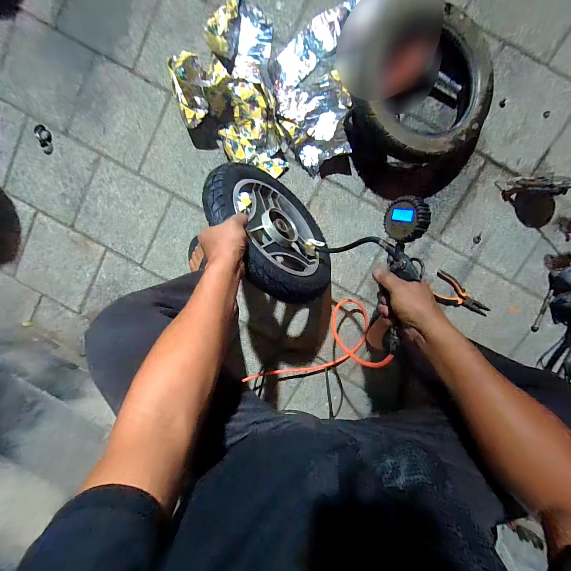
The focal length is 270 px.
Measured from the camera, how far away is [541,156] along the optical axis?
0.707 metres

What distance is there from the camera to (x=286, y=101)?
0.721 metres

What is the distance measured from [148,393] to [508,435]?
41.8 cm

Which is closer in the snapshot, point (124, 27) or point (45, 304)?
point (124, 27)

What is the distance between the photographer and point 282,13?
28.01 inches

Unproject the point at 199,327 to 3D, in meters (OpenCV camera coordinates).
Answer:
(-0.114, 0.055, 0.354)

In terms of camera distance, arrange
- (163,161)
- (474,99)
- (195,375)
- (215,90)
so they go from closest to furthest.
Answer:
(195,375) < (474,99) < (215,90) < (163,161)

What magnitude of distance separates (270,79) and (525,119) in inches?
26.61

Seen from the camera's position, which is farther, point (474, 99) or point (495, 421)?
point (474, 99)

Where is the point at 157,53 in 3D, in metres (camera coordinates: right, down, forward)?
(-0.361, -0.654, 0.754)

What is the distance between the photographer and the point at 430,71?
0.624m

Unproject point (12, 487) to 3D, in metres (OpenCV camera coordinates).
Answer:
(-0.710, 0.526, 0.695)

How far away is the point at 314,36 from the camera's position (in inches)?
27.91

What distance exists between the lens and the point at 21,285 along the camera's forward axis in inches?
35.46

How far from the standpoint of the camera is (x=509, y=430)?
0.320 metres

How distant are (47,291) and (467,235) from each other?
130.9 centimetres

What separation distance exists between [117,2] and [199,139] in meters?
0.415

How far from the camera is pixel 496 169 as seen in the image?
728 mm

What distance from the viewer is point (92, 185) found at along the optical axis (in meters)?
0.818

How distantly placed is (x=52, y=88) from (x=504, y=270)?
1.417 metres

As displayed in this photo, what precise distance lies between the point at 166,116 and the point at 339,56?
1.658ft

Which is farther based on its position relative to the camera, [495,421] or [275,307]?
[275,307]

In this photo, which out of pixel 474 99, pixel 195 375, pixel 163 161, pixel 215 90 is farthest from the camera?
pixel 163 161
